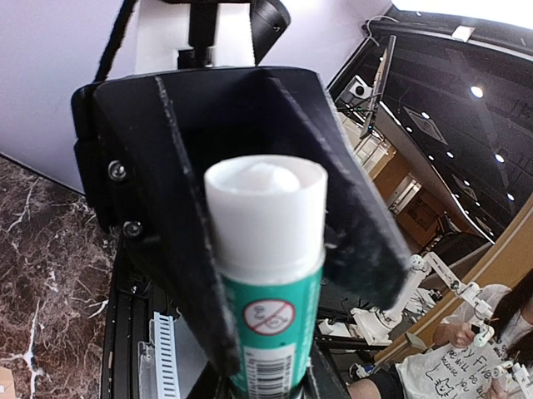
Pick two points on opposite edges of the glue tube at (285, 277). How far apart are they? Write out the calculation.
Real span ~ 1.8 cm
Edges: (222, 277), (321, 277)
Span in pixels = 321 - 222 = 99 px
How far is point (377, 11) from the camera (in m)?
0.58
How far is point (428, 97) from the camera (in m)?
3.91
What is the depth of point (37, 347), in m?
0.28
